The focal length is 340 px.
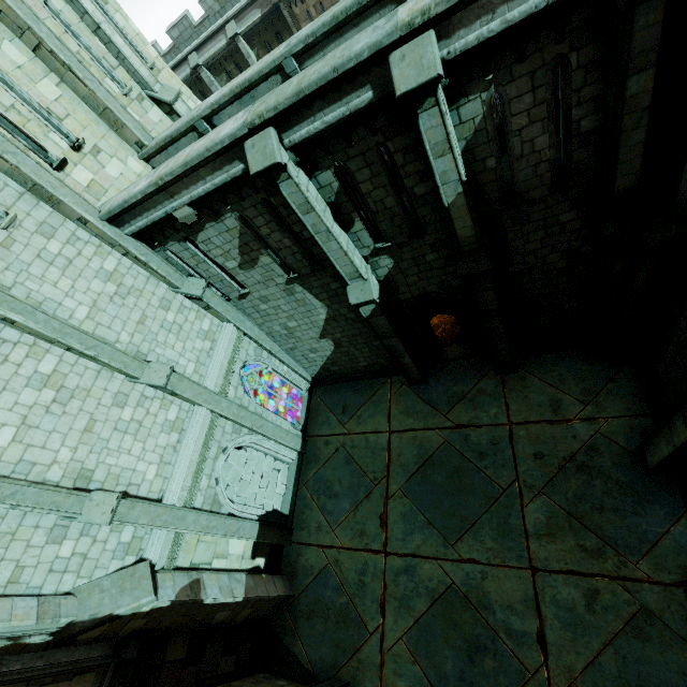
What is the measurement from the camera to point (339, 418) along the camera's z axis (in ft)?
48.4

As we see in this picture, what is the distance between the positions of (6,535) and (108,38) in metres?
13.8

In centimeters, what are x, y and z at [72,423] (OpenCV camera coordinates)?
(-641, 189, 812)

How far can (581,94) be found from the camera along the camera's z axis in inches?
239

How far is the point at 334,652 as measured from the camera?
10.5 metres

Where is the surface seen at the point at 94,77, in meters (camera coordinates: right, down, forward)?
(-7.05, -7.54, 9.75)

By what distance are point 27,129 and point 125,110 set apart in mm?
2816

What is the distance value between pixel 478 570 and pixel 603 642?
2903 millimetres

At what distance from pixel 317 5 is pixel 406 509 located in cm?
2572

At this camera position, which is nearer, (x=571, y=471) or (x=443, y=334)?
(x=571, y=471)

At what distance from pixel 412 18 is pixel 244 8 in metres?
23.9

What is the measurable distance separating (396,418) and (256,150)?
10.2 m

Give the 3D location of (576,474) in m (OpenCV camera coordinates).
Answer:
(6.67, 3.76, 9.81)

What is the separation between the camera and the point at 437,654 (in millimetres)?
9336

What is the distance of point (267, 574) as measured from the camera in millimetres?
11727

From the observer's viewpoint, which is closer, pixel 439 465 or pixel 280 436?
pixel 439 465

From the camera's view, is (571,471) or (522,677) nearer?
(522,677)

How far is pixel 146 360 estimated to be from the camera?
9.90 metres

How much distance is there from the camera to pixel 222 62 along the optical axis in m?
24.1

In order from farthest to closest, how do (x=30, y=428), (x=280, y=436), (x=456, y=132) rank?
(x=280, y=436), (x=30, y=428), (x=456, y=132)

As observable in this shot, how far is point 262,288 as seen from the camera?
37.9 feet

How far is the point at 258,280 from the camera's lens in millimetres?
11234

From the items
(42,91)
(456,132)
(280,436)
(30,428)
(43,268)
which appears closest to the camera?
(456,132)
